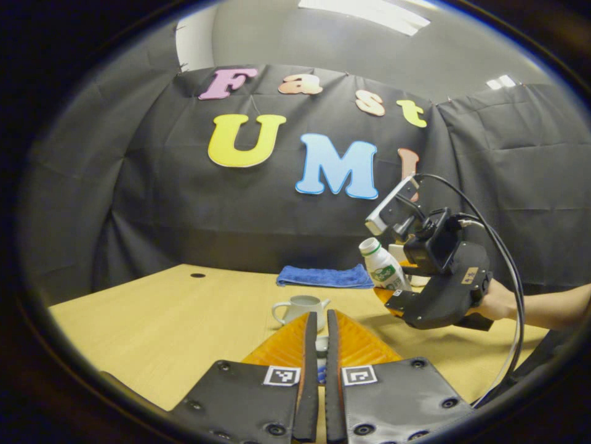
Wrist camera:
At what distance from the camera does the spot at (198, 307) appear? (Unit: inches) Return JSON.
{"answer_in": 16.3}
At what distance from the camera does the spot at (187, 242) appear? (Unit: inches) Return JSON.
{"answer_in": 32.1}
At what distance from the camera does the spot at (383, 90) appear? (Unit: inches) Return JSON.
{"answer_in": 37.0}
At what distance from the camera does the spot at (299, 260) appear? (Unit: inches) Return JSON.
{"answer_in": 33.6}
At what distance from the camera does the spot at (267, 287) appear? (Unit: inches) Return JSON.
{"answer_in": 25.8}
At what distance from the camera does the spot at (196, 339) appear? (Unit: inches) Return JSON.
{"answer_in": 10.5}
